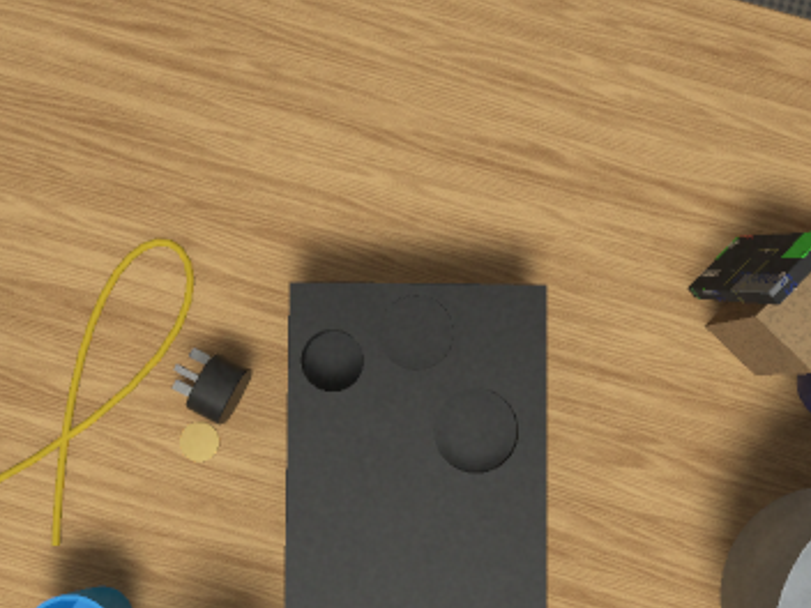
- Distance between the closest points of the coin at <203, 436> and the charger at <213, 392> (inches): 0.4
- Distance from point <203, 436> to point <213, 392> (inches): 2.0
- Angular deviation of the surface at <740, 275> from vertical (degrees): 12
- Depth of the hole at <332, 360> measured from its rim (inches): 0.9
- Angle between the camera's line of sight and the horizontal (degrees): 84
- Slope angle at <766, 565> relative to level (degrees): 82
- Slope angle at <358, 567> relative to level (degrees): 0
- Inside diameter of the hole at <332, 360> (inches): 1.4
